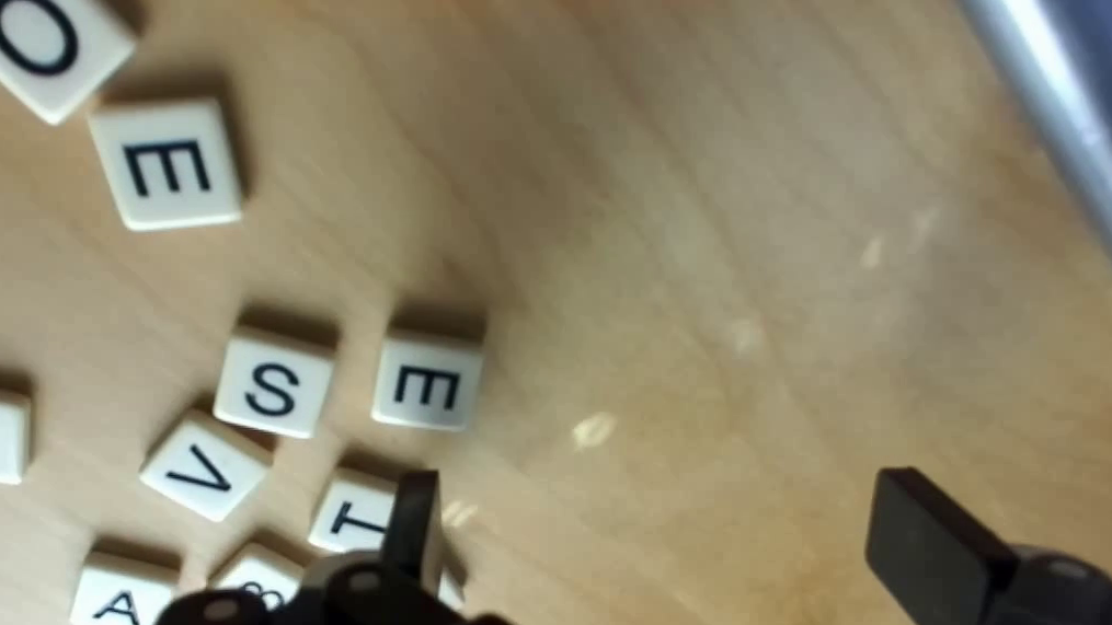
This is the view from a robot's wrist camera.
What does the letter tile near (274, 384) measure across? Roughly is fine. Answer: Something like 2 centimetres.
Length of the straight line joining the metal bar near (1096, 164) and the tabletop near (635, 275)? Roughly is fine. Answer: Somewhere around 7 centimetres.
